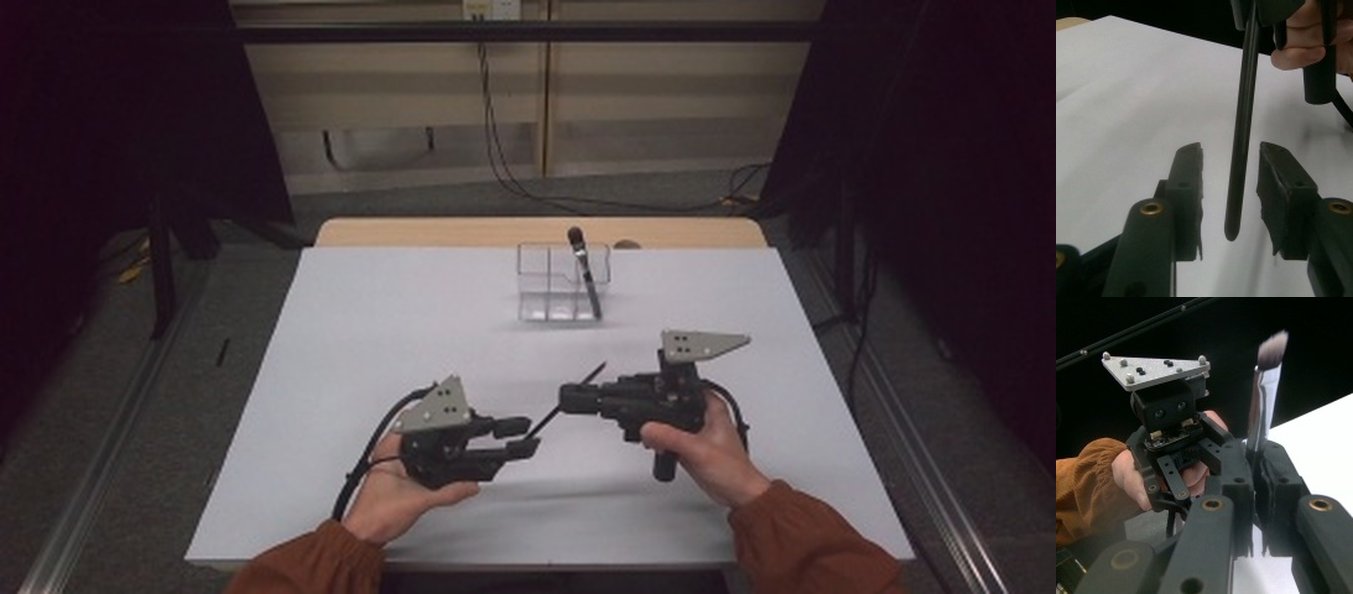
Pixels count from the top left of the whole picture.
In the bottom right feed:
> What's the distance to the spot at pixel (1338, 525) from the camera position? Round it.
6 centimeters
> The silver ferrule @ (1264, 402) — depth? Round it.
8 centimeters
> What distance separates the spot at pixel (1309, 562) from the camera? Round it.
7 centimeters
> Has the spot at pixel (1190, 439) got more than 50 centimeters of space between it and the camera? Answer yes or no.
no
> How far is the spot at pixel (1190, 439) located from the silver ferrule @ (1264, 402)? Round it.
14 centimeters
